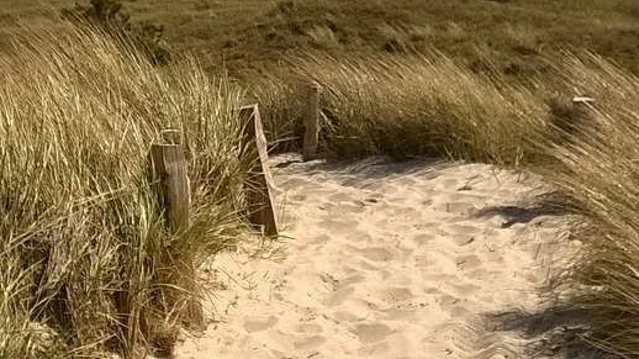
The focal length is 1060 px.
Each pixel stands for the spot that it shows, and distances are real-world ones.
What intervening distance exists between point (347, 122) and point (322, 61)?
2424 millimetres

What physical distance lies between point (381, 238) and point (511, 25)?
12.9 meters

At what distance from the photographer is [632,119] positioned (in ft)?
23.2

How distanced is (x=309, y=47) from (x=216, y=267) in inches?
452

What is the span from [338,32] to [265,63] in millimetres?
3050

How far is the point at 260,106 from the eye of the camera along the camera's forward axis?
10111 millimetres

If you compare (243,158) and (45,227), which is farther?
(243,158)

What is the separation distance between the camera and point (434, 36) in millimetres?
17826

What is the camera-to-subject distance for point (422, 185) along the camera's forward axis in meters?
8.02

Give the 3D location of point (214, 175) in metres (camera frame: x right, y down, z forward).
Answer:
(-0.65, -0.03, 6.46)

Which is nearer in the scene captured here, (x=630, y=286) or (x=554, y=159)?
(x=630, y=286)

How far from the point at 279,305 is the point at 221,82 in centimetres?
254

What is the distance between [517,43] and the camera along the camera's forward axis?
17008 mm

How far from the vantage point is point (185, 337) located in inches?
201

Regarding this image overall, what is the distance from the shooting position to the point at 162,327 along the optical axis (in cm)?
493

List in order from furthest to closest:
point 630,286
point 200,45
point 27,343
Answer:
point 200,45, point 630,286, point 27,343

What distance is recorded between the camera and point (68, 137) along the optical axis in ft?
17.4

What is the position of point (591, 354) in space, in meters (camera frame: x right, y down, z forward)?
(1.16, 0.74, 4.70)

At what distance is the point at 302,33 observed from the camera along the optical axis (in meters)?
18.4

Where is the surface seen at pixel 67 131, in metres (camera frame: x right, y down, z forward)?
(-1.29, -0.25, 5.35)

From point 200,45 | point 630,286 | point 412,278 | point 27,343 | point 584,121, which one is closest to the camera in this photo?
point 27,343

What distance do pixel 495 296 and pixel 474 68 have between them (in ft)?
33.3

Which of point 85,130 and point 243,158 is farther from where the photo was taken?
point 243,158
